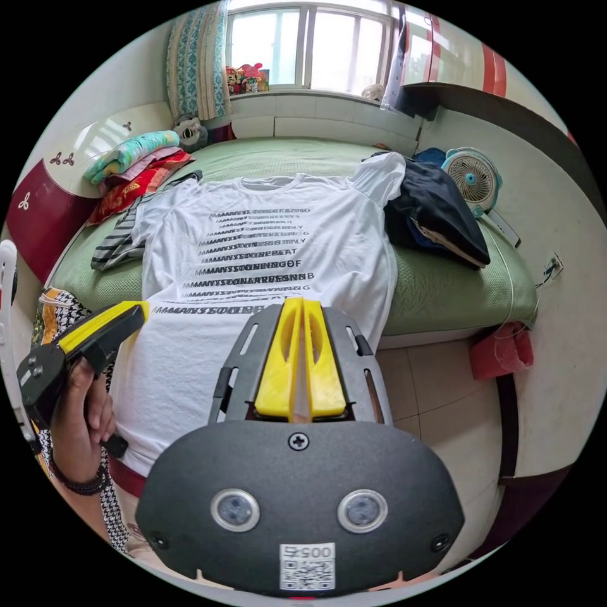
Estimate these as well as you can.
Q: Quick one: the spot at pixel (224, 213) or the spot at pixel (275, 372), which is farther out from the camera? Reply in plain English.
A: Comparing how far the spot at pixel (275, 372) and the spot at pixel (224, 213) are from the camera, the farther is the spot at pixel (224, 213).
Q: please estimate depth for the spot at pixel (278, 156)
Reply in plain English.
A: The distance between the lens and the spot at pixel (278, 156) is 68.9 cm.
Q: The spot at pixel (367, 444) to the spot at pixel (278, 156), how far? Reply in plain English.
A: The straight-line distance between the spot at pixel (367, 444) and the spot at pixel (278, 156) is 103.5 cm.
Q: whats closer to the camera the spot at pixel (367, 444) or the spot at pixel (282, 232)
Reply in plain English.
A: Of the spot at pixel (367, 444) and the spot at pixel (282, 232), nearest the camera position is the spot at pixel (367, 444).
Q: Where along the depth axis is the spot at pixel (346, 161), counting from the camera? Reply in plain English.
A: The scene depth at the spot at pixel (346, 161) is 70.3 cm.
Q: What distance separates the spot at pixel (217, 217) from the camera? Reply in plain English.
A: Along the camera's viewing axis, the spot at pixel (217, 217) is 38.7 cm out.
